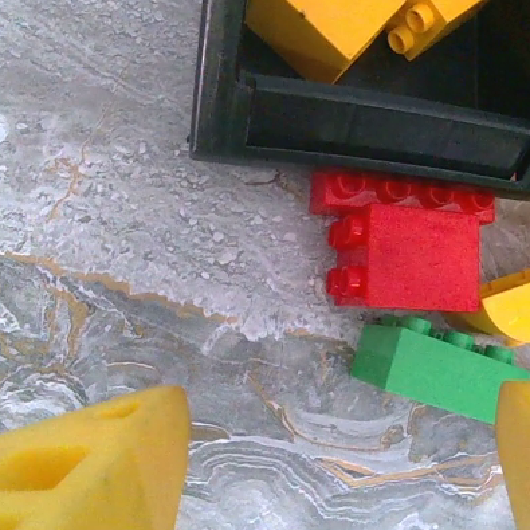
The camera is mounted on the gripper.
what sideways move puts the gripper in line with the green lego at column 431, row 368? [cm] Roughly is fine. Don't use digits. Three centimetres to the right.
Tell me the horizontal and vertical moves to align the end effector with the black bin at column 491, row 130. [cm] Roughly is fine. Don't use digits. Five centimetres to the right; three centimetres up.
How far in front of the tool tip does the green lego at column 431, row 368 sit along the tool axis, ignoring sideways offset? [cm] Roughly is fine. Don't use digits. Five centimetres.
